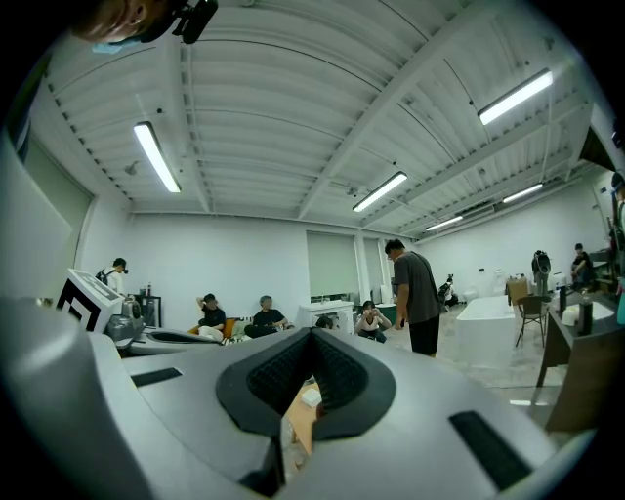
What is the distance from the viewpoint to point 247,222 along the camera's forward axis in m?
2.888

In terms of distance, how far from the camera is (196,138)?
46.80 inches

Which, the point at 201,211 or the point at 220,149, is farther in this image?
the point at 201,211

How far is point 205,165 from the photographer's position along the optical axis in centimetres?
163.4

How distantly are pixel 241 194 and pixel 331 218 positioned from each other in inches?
81.51

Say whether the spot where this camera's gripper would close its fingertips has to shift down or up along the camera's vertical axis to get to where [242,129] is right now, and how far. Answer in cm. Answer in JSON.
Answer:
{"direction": "up", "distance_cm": 145.1}

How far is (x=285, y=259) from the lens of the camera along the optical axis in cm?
304.0

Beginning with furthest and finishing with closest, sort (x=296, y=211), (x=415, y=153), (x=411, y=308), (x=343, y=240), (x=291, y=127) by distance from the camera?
(x=343, y=240) > (x=296, y=211) > (x=415, y=153) > (x=291, y=127) > (x=411, y=308)

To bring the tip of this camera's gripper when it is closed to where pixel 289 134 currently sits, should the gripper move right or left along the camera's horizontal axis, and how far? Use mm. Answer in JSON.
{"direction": "left", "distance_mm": 259}

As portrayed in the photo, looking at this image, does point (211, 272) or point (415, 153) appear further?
point (211, 272)

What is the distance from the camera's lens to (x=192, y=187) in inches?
77.85

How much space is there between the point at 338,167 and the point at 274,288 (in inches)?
93.13

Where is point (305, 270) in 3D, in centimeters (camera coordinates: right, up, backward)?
(-15.7, -34.9, -316.2)

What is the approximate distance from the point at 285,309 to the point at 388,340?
2.093 m

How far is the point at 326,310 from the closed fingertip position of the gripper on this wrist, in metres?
2.748

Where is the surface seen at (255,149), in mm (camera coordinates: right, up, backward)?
(-727, 1328, -1588)

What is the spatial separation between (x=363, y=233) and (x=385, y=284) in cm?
170.7

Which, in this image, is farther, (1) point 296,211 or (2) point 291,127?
(1) point 296,211

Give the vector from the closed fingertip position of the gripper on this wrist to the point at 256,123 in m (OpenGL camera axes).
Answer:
(-0.602, 1.471, -1.132)

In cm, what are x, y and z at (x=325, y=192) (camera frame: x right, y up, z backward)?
(24.7, 114.3, -264.0)

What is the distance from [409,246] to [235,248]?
551.5 cm

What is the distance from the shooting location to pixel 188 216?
7.943 ft

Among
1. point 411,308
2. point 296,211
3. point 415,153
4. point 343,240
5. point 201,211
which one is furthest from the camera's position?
point 343,240

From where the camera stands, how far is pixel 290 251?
10.233ft

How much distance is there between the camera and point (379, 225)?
13.842 ft

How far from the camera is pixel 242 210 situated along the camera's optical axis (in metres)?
2.730

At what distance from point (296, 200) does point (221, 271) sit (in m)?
1.988
